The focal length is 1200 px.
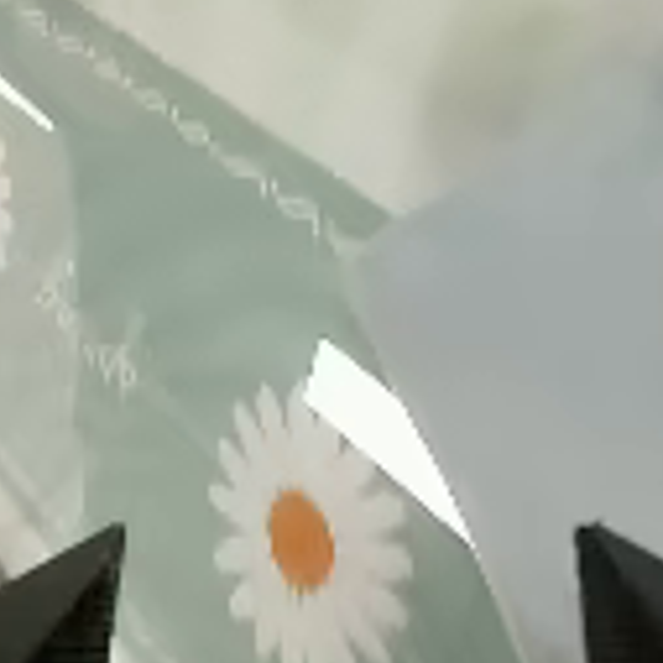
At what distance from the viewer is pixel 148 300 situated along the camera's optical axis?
0.505 metres

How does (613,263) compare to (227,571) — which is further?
(227,571)

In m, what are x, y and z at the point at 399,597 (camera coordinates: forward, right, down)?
(0.400, 0.023, 0.089)

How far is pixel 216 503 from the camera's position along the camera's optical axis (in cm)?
48.2

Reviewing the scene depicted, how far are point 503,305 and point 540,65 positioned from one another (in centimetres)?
6.8

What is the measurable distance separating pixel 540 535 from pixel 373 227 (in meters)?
0.112

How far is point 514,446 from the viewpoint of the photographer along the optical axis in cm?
34.8

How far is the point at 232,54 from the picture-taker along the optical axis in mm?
438

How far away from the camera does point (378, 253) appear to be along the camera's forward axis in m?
0.382

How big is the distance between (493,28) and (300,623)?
233 millimetres

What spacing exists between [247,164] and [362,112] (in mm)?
69

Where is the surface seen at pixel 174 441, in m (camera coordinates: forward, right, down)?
(0.503, -0.066, 0.046)

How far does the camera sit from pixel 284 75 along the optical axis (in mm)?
413

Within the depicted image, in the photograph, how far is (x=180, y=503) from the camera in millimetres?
505

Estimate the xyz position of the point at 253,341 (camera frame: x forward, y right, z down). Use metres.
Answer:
(0.449, -0.029, 0.004)

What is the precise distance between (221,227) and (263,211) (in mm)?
29

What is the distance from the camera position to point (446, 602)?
0.382 meters

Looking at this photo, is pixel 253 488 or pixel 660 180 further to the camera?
pixel 253 488

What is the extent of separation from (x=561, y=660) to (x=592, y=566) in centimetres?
17.0

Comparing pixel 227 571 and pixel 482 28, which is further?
pixel 227 571

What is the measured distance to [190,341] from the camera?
0.484 m
